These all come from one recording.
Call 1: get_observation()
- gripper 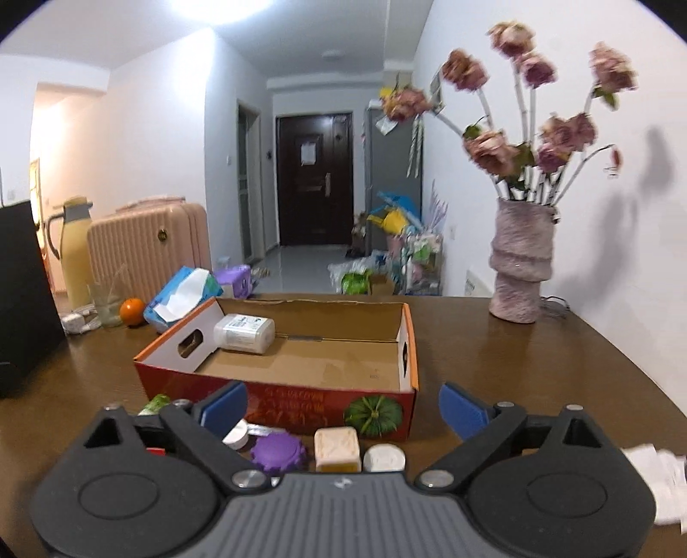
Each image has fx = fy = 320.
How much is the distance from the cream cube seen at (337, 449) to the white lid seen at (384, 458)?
5.0 cm

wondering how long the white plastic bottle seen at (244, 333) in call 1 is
10.0 cm

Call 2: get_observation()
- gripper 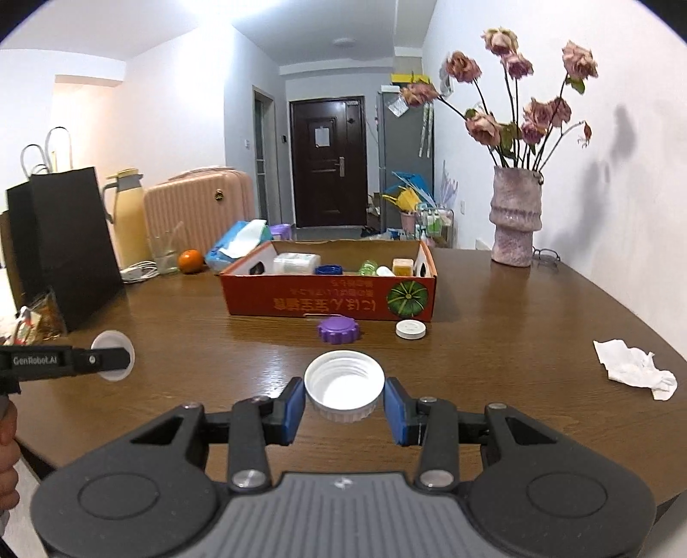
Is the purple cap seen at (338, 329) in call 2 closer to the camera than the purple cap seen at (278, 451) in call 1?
no

